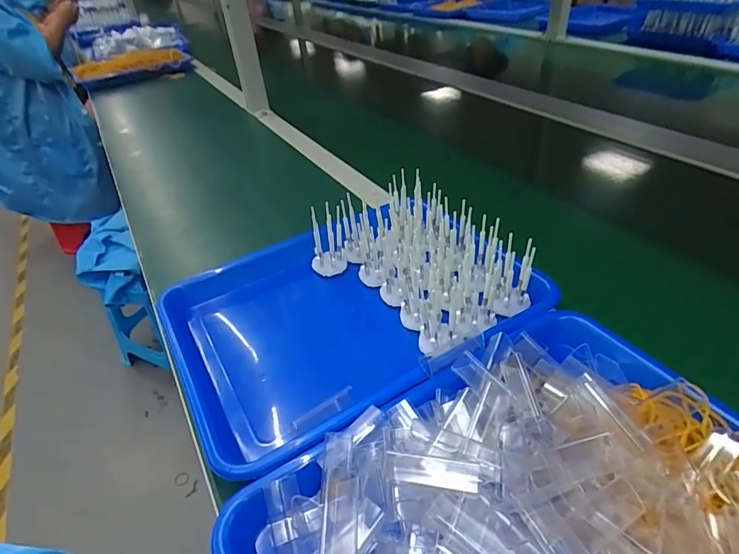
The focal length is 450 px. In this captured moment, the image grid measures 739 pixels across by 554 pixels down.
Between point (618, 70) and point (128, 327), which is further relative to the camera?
point (128, 327)

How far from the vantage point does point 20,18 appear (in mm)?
1651

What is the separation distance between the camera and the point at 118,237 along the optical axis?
3.973 ft

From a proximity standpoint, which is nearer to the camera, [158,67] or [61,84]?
[158,67]

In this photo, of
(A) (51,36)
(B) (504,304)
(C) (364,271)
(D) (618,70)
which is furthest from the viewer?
(A) (51,36)

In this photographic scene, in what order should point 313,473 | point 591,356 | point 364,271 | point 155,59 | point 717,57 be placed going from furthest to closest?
point 155,59 > point 717,57 > point 364,271 > point 591,356 > point 313,473

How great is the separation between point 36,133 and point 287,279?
1.891 metres

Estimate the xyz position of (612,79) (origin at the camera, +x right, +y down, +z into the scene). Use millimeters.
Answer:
(716, -581, 1328)

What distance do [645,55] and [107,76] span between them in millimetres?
1612

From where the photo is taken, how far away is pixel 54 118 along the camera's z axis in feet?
5.965

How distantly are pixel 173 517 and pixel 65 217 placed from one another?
1403 millimetres

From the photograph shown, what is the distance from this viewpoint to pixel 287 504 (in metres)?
0.293

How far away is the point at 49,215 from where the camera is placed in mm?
2027

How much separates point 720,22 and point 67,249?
2.574 metres

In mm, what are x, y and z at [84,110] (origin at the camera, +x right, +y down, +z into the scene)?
(-1166, -681, 1852)

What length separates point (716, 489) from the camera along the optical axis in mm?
259

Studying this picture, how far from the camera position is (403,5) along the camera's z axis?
2171 millimetres

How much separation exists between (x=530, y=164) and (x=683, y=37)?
55.0cm

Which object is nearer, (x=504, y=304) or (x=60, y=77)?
(x=504, y=304)

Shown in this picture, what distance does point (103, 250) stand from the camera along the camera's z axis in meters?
1.188

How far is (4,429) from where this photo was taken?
1346 mm

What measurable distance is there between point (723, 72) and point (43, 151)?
7.628 feet

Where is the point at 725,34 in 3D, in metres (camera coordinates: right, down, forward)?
(0.861, -0.586, 1.092)
